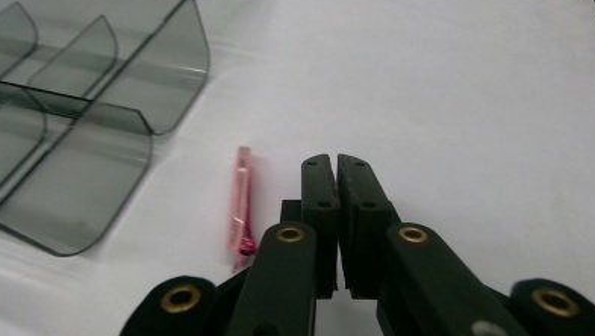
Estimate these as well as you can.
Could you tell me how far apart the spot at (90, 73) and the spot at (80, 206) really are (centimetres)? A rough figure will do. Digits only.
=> 8
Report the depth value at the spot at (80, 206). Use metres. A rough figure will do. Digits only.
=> 0.14
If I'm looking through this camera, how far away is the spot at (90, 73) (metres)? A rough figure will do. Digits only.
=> 0.18
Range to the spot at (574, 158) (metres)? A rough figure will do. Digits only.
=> 0.14
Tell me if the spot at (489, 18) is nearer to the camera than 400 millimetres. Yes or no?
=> yes
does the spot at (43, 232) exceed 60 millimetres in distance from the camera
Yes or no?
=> yes
